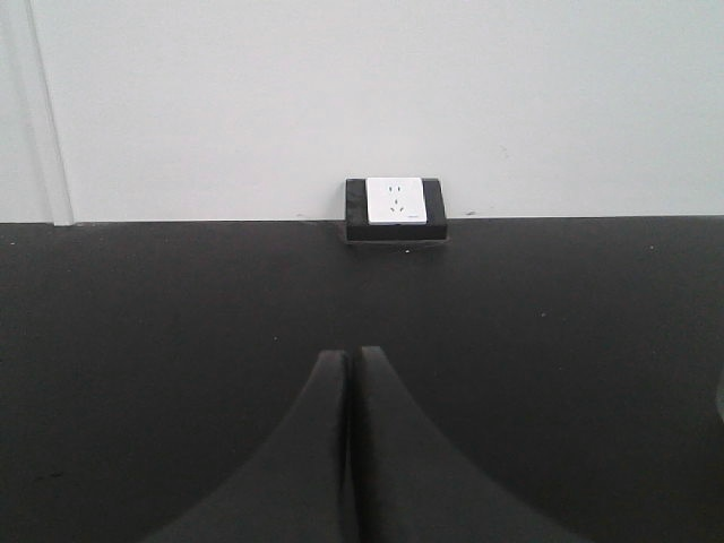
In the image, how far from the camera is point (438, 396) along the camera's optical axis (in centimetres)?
49.5

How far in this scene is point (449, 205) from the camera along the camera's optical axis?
894mm

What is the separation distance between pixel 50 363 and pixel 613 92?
31.94 inches

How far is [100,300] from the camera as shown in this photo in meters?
0.66

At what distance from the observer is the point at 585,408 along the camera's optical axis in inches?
18.90

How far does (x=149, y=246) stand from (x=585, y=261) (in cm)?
60.1

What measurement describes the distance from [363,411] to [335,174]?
0.78 metres

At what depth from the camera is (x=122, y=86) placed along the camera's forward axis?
0.80m

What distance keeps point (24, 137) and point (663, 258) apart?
0.92 m

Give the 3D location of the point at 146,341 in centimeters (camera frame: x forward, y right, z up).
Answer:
(57.6, -20.9, -9.7)

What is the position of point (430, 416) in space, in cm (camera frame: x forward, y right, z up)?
(47.0, 6.7, -14.3)

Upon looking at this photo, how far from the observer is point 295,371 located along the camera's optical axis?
53.0 centimetres

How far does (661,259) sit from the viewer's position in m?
0.76

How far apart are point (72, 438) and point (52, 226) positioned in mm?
510

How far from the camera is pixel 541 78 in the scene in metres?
0.82

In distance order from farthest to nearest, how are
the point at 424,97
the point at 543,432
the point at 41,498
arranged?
1. the point at 424,97
2. the point at 543,432
3. the point at 41,498

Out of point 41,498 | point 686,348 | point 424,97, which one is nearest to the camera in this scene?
point 41,498

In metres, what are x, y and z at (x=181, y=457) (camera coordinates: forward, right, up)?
(0.431, -0.130, -0.162)

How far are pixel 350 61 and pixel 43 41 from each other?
421 millimetres

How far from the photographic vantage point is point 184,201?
0.87 metres

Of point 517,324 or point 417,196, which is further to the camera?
point 417,196

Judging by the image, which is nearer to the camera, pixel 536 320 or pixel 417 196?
pixel 536 320

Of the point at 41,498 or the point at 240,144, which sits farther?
the point at 240,144
